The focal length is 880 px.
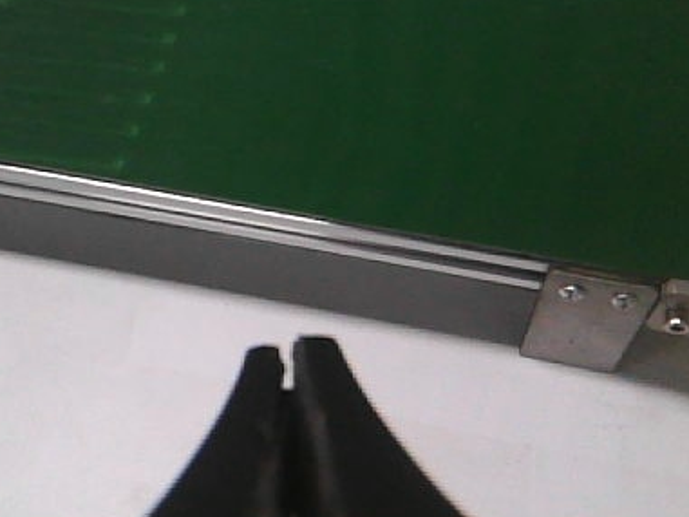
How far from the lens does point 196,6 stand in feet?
1.091

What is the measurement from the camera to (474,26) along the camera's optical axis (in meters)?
0.323

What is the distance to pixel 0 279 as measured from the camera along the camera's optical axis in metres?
0.360

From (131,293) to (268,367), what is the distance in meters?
0.262

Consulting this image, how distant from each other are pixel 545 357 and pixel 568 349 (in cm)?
1.3

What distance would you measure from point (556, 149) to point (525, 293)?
49mm

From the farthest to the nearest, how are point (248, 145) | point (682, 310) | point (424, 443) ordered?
point (424, 443)
point (248, 145)
point (682, 310)

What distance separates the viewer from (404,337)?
0.345 meters

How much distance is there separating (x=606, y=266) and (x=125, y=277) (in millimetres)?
187

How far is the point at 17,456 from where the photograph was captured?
32.9cm

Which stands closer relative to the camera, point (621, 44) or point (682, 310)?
point (682, 310)

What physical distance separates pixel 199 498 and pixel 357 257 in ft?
0.725

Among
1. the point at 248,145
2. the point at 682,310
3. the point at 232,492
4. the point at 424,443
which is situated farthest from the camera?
the point at 424,443

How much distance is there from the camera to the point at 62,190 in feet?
0.999

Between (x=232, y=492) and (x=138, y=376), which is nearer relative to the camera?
(x=232, y=492)

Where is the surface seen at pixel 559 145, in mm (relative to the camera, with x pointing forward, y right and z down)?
(299, 72, -38)

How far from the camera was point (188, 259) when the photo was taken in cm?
33.9

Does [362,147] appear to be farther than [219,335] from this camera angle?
No

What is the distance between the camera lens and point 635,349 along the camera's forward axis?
33.7 centimetres

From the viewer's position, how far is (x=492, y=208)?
289mm

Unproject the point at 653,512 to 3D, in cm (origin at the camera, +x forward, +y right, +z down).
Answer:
(31.5, 10.3, 8.4)

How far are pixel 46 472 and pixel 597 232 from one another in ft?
0.689

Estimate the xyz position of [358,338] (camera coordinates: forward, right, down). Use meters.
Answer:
(0.345, 0.005, 0.031)
